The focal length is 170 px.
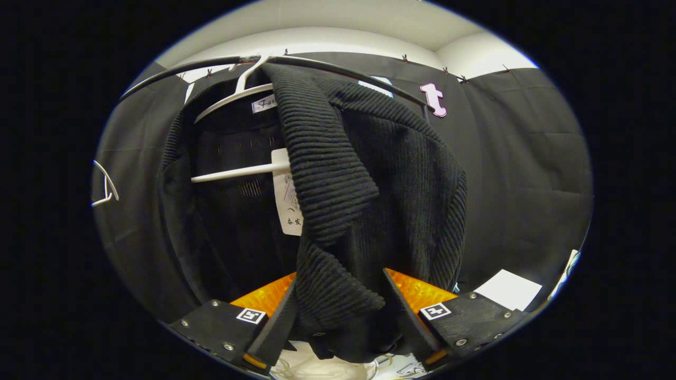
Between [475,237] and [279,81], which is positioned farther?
[475,237]

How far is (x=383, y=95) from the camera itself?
11.6 cm

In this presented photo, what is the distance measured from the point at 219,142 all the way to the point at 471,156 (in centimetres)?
124.8

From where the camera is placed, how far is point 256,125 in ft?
0.482

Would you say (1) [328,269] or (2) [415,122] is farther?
(2) [415,122]

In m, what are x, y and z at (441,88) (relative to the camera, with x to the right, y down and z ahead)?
(0.708, -0.833, 0.779)

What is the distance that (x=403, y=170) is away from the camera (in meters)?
0.121

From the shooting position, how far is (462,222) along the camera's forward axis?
0.103m

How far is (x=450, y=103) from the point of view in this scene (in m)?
0.792

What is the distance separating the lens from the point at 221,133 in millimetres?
146

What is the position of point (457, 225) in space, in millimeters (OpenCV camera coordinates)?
(90, 27, 104)

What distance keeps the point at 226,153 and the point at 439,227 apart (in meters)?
0.221

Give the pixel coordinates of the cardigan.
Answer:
[359, 211]

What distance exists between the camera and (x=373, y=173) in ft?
0.423

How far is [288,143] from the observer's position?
0.271 ft

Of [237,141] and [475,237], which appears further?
[475,237]

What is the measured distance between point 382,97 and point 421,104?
0.315 m
